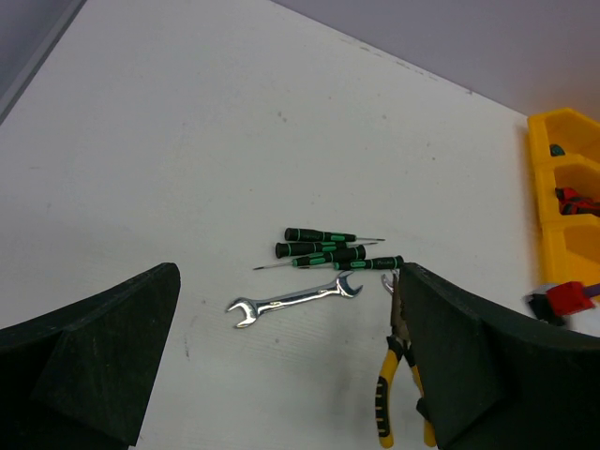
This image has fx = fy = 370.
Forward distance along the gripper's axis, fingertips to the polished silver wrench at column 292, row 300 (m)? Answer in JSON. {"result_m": 0.125}
